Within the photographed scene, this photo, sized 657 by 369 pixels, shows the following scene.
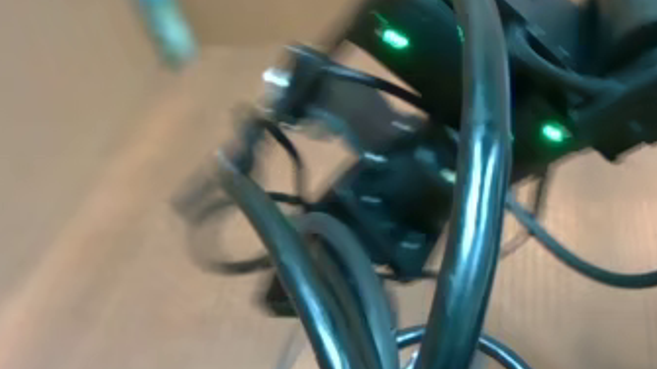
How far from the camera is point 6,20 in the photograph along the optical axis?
2.525ft

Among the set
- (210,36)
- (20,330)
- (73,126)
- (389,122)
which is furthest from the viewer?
(210,36)

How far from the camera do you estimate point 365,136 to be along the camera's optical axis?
0.34m

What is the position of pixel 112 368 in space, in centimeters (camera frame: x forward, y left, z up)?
(66.4, 21.5, -18.4)

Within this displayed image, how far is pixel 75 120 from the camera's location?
2.860 ft

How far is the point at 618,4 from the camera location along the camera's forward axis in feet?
0.82

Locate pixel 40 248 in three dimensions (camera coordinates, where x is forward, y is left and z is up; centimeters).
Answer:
(82.1, 35.2, -7.8)

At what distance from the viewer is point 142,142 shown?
93.5cm

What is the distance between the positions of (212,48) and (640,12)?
92.2 centimetres

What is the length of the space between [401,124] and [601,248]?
36.7cm

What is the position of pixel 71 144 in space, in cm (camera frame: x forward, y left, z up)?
(87.0, 33.3, 5.3)

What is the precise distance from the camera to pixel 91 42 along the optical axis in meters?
0.89

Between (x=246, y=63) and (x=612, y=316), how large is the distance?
2.238ft

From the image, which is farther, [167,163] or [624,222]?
[167,163]

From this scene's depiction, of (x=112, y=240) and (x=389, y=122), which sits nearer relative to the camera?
(x=389, y=122)

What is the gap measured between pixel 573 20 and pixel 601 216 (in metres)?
0.41

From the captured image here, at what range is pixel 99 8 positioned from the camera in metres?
0.91

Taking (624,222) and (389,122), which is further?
(624,222)

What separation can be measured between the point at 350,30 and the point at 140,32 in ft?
2.56

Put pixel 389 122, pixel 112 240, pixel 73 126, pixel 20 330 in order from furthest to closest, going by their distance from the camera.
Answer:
pixel 73 126 > pixel 112 240 > pixel 20 330 > pixel 389 122

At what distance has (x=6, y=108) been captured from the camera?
77.7 centimetres

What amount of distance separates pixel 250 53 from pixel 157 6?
0.519 feet

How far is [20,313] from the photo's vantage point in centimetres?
75.3
